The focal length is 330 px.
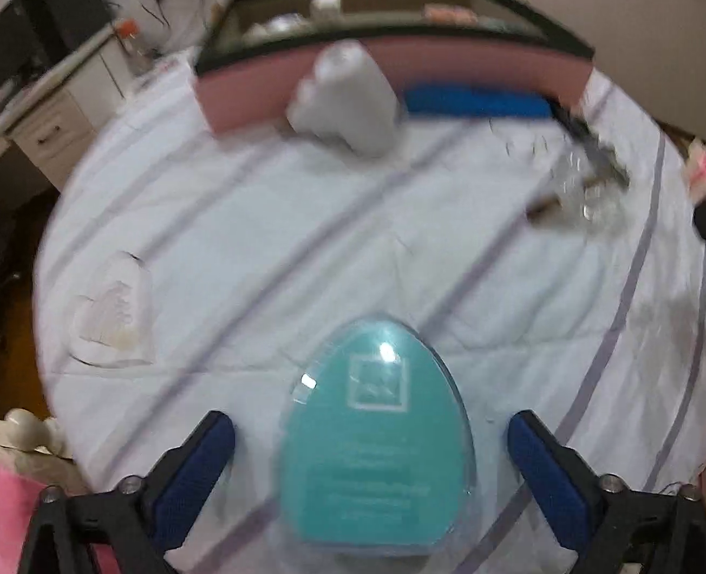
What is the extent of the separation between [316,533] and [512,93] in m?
0.26

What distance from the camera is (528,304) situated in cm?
12.4

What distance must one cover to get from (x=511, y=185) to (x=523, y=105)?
8.0 cm

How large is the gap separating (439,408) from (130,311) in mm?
139

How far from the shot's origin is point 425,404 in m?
0.09

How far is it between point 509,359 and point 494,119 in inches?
6.20

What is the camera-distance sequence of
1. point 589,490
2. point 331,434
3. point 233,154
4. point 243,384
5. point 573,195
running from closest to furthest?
point 589,490
point 331,434
point 243,384
point 573,195
point 233,154

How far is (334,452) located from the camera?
8.1 centimetres

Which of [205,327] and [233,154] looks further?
[233,154]

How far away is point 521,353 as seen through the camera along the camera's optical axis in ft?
0.38

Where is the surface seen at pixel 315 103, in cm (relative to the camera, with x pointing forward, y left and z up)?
(15.2, 2.0, 9.4)

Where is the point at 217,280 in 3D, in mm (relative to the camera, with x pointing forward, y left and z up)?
(136, 58, 4)

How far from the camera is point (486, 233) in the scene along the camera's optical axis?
0.14 meters

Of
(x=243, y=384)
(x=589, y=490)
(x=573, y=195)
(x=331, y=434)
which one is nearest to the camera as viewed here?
(x=589, y=490)

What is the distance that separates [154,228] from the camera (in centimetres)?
15.4

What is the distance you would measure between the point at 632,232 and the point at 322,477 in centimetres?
19.5

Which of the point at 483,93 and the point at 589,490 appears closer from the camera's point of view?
the point at 589,490

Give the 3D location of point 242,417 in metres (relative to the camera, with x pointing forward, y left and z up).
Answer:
(0.109, 0.040, -0.046)

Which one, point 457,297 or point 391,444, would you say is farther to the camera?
point 457,297

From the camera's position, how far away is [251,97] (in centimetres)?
17.3

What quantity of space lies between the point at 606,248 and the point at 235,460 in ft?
0.64

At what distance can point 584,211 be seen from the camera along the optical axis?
0.14 metres

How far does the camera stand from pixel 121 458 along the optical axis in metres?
0.10
